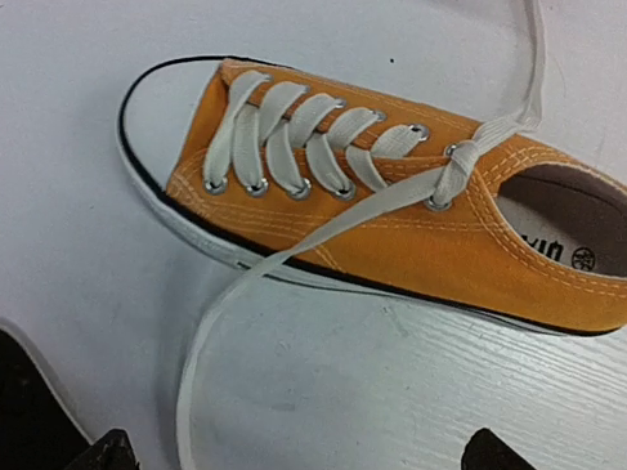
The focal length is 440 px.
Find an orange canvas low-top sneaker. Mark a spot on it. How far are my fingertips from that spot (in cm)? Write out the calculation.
Where the fingertips would meet: at (305, 453), depth ≈ 9.4 cm
Orange canvas low-top sneaker: at (251, 155), depth ≈ 15.8 cm
Forward = object depth − fingertip depth = 15.8 − 9.4 = 6.4 cm
Right of the fingertips ≈ -2.0 cm
Down from the fingertips ≈ -8.0 cm
Total distance = √(forward² + right² + down²) = √(6.4² + (-2.0)² + (-8.0)²) = 10.4 cm
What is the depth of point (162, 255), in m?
0.206
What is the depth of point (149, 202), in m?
0.212
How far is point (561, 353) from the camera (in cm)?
17.5
